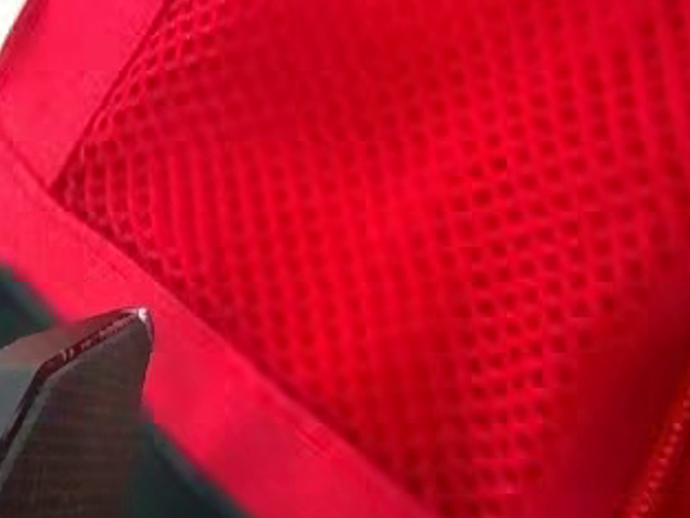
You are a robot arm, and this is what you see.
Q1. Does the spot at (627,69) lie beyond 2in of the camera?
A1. Yes.

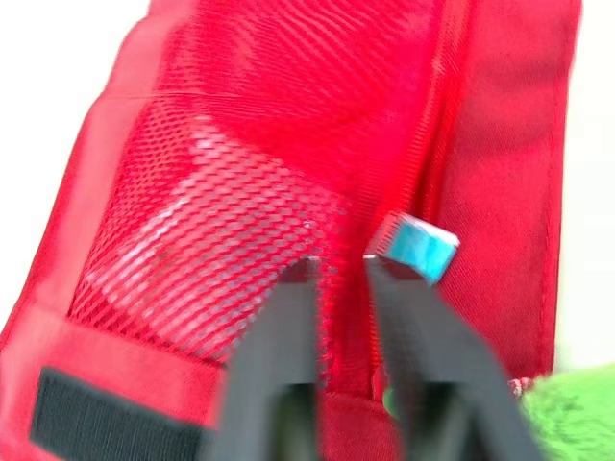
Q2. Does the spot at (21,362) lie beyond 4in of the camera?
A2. Yes.

